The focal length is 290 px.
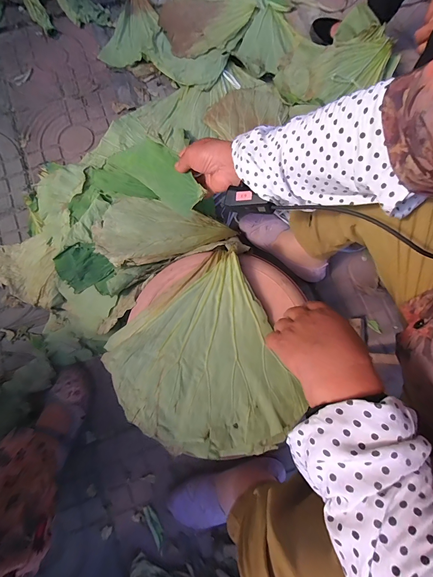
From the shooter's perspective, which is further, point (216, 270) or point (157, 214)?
point (157, 214)

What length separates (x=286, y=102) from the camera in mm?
846

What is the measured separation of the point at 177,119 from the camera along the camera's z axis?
2.820ft

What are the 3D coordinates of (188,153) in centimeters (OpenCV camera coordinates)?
(-4.4, -21.0, 45.7)

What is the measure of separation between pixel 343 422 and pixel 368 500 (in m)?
0.051

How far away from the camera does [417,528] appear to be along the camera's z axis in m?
0.197

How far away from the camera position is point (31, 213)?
0.789m

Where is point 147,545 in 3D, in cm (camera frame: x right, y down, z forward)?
(-14.9, 55.2, 63.2)

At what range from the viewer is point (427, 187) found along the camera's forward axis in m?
0.272

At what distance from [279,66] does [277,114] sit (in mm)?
187

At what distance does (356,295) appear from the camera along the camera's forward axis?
758 mm

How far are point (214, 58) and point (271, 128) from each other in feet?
2.123

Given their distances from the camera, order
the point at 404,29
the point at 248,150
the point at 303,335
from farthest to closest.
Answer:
1. the point at 404,29
2. the point at 248,150
3. the point at 303,335

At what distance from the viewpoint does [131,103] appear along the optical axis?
0.885 meters

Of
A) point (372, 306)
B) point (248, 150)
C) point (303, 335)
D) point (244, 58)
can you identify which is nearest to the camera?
point (303, 335)

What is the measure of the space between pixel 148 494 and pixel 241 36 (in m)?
1.269

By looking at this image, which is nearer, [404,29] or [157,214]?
[157,214]

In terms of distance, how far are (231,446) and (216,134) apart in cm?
78.5

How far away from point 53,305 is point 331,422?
26.26 inches

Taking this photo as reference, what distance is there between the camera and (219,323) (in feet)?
1.750

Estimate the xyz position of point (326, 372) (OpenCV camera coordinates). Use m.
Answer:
(0.100, 0.076, 0.268)

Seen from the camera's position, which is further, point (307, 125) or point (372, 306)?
point (372, 306)

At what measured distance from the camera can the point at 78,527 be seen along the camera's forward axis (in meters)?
0.621
